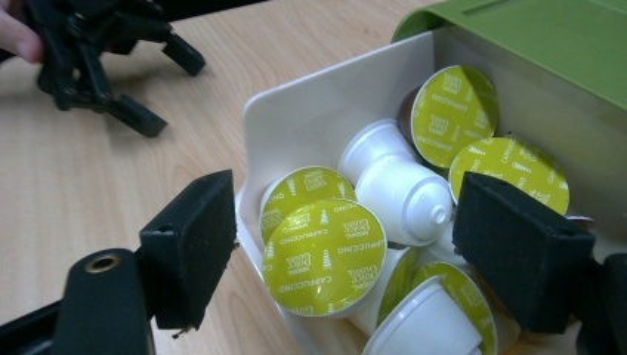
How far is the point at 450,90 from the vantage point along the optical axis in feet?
0.537

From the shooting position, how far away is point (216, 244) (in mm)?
82

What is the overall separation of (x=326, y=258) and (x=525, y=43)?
0.130 meters

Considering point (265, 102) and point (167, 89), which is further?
point (167, 89)

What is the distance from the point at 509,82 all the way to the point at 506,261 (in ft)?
0.399

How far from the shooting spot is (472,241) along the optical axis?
0.091m

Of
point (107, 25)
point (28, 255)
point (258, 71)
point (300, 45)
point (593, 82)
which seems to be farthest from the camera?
point (300, 45)

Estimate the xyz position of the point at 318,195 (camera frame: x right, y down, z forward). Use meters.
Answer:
(0.003, 0.009, 0.157)

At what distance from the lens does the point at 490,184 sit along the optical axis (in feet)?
0.289

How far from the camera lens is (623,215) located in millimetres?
141

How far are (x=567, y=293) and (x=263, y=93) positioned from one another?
117 millimetres

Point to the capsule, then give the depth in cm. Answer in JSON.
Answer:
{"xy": [429, 329], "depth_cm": 12.3}

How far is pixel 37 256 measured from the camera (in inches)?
8.07

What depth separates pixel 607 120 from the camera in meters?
0.131

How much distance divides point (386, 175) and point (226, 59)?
274 millimetres

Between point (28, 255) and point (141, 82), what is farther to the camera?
point (141, 82)

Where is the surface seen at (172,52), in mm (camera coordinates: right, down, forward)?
(-142, -126, 323)

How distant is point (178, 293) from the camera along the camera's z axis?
0.067m
